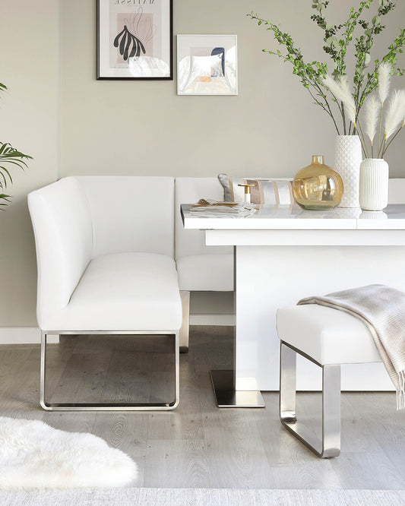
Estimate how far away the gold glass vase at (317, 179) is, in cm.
280.3
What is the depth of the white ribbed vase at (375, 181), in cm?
275.2
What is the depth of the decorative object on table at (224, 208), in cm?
268.4
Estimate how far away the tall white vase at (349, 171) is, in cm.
292.2
